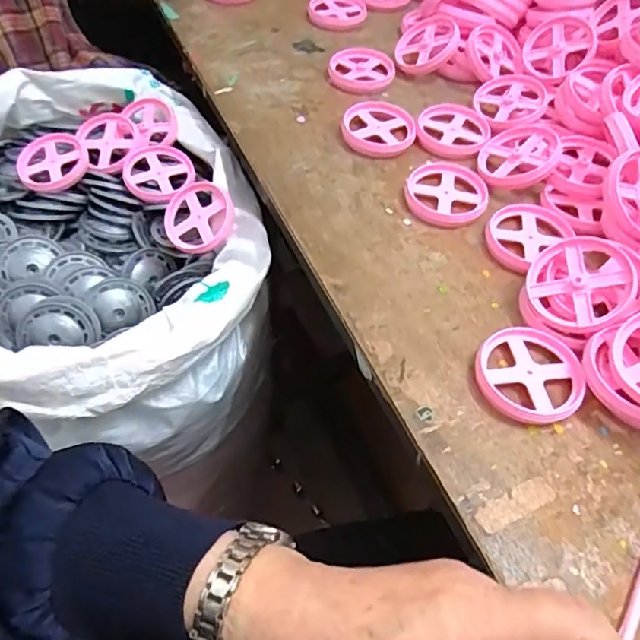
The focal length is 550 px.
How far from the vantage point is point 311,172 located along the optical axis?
0.457 m

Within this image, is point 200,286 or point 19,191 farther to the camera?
point 19,191

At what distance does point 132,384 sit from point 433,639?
0.272 metres

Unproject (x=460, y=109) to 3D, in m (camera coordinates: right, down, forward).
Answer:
(0.129, -0.194, 0.501)

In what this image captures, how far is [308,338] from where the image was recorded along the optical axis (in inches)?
40.72

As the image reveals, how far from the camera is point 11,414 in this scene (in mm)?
326

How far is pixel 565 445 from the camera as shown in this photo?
31.9 cm

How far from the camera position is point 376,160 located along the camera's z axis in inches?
18.68

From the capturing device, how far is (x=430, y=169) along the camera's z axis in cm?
45.2

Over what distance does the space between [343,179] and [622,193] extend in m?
0.206

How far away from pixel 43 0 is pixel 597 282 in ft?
2.273

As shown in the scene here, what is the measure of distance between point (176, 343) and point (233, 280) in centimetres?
7.3

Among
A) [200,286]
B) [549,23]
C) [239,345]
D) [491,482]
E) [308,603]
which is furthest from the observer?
[549,23]

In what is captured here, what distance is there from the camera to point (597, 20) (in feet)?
1.759

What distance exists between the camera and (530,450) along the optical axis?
31.6 centimetres

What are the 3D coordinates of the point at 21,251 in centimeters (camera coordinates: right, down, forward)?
(-25.3, -5.8, 46.2)

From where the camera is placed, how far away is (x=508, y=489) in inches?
11.86

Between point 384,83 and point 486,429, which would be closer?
point 486,429

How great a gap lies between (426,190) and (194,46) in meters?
0.311

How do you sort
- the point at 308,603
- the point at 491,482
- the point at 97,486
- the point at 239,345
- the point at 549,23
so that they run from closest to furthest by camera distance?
the point at 308,603 < the point at 97,486 < the point at 491,482 < the point at 239,345 < the point at 549,23

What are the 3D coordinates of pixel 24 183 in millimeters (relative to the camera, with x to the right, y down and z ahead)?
(-277, -128, 512)

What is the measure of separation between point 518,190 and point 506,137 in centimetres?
5.6
